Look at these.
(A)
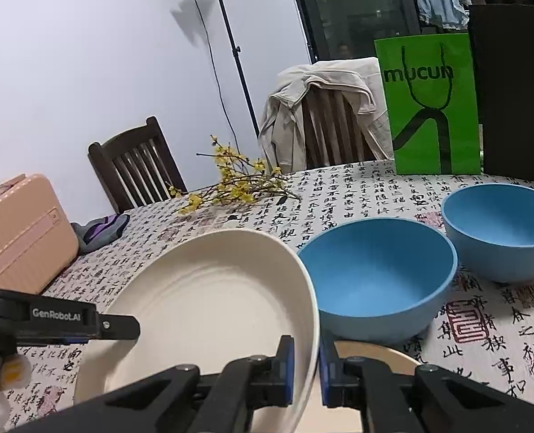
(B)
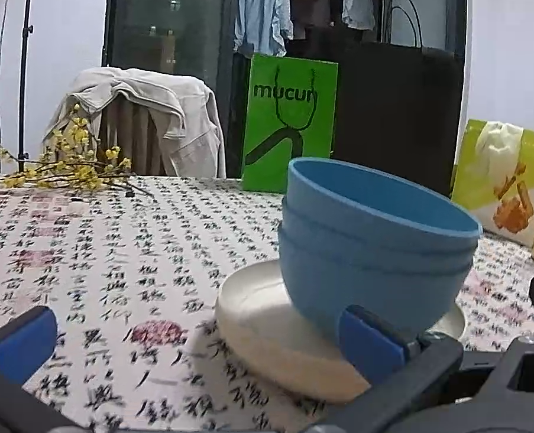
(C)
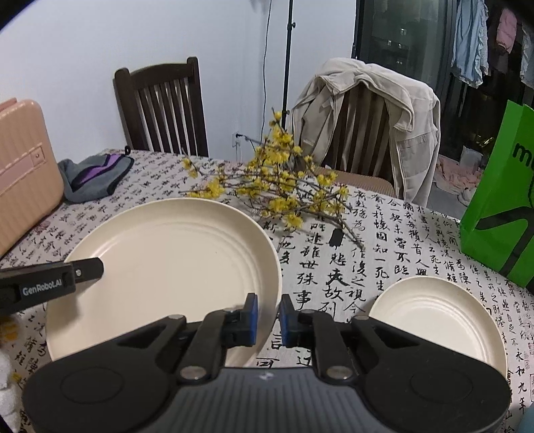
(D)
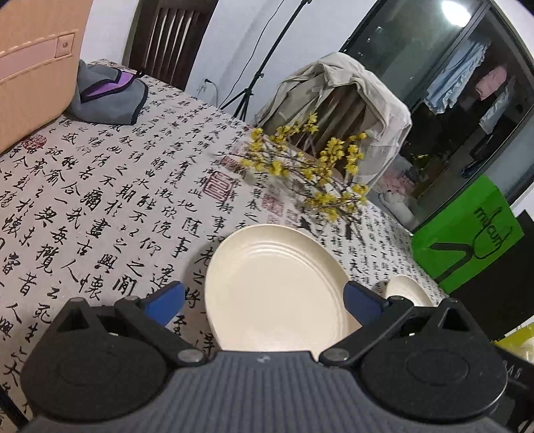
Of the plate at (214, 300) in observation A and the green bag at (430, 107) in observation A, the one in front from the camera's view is the plate.
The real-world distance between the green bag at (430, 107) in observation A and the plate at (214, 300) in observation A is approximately 529mm.
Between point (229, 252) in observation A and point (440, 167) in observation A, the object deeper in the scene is point (440, 167) in observation A.
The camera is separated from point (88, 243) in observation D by 200mm.
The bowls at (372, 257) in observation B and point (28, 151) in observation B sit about 1958mm from each other.
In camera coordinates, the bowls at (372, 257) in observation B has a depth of 255mm.
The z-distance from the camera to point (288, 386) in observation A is 87mm.
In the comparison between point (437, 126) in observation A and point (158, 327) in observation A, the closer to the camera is point (158, 327) in observation A.
